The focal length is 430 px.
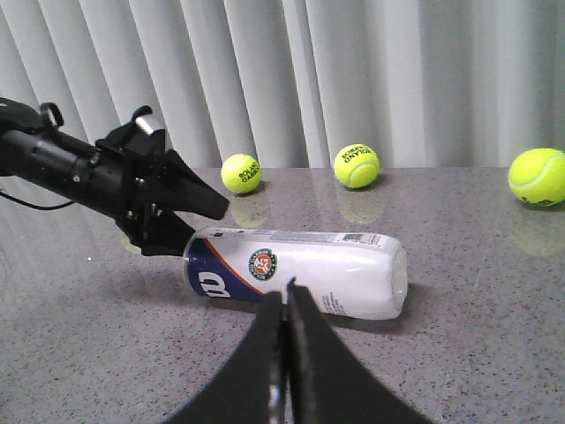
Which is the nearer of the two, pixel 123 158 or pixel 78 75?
pixel 123 158

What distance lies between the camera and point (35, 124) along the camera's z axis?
0.384 meters

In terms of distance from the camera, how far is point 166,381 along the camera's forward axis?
14.29 inches

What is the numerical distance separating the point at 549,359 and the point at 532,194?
0.234 m

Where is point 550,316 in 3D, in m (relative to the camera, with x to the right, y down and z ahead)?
(0.212, 0.090, 0.344)

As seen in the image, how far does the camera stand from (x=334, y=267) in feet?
1.178

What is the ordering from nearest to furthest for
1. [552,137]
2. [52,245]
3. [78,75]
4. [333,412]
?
[333,412] → [552,137] → [52,245] → [78,75]

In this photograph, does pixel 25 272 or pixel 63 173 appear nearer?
pixel 63 173

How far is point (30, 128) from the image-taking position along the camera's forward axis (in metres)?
0.380

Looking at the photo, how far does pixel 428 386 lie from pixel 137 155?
28.6 centimetres

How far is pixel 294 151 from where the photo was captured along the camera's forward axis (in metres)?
0.821

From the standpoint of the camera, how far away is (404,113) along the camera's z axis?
68.2 cm

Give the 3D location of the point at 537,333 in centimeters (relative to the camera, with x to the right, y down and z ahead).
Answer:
(19.4, 9.9, 33.0)

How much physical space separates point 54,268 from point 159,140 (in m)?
0.350

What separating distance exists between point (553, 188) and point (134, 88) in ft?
2.674

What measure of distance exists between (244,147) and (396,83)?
0.331 metres

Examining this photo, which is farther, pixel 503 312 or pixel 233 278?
pixel 233 278

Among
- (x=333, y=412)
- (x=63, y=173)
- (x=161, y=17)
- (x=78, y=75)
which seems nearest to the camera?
(x=333, y=412)

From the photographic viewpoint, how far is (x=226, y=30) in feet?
2.555

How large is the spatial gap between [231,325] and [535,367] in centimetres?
24.8

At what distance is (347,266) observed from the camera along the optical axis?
355 millimetres

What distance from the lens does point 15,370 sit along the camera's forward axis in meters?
0.418

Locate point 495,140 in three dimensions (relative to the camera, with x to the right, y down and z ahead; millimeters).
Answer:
(321, -92, 651)
